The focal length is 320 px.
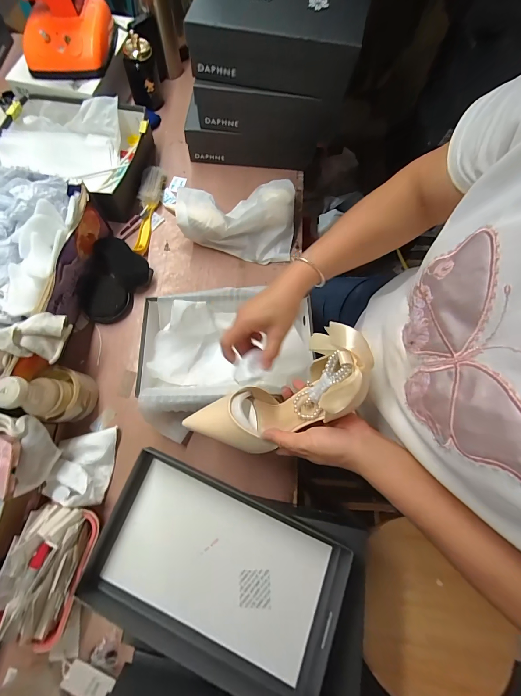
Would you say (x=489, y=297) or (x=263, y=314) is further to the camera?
(x=263, y=314)

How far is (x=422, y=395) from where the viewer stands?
1.034 feet

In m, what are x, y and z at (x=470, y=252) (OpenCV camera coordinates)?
(0.160, -0.077, 0.252)

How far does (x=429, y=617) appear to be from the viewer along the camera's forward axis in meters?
0.655

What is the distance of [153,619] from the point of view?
1.428 ft

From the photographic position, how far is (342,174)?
1.088m

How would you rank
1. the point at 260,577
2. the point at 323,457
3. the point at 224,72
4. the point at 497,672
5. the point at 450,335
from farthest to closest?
the point at 497,672 > the point at 224,72 > the point at 260,577 > the point at 323,457 > the point at 450,335

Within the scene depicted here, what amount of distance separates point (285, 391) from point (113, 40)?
956 mm

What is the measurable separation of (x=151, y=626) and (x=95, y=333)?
0.456m

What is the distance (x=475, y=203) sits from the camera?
0.263m

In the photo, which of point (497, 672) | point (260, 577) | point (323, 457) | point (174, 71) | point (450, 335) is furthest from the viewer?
point (174, 71)

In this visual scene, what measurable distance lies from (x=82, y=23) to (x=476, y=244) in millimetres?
876

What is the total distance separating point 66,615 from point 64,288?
48.9cm

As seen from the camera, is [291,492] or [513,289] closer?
[513,289]

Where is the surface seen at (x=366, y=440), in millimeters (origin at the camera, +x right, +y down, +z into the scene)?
(113, 97, 381)

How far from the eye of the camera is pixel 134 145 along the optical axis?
2.259 feet

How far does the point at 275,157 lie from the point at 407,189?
424 millimetres

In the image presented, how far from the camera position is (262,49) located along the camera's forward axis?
1.545 feet

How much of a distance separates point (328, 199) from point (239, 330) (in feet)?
2.311

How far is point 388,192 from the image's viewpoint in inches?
15.22

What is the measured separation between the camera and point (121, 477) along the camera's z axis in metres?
0.563

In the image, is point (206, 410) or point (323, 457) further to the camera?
point (206, 410)

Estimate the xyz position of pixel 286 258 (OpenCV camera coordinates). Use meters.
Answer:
(0.052, -0.202, 0.676)
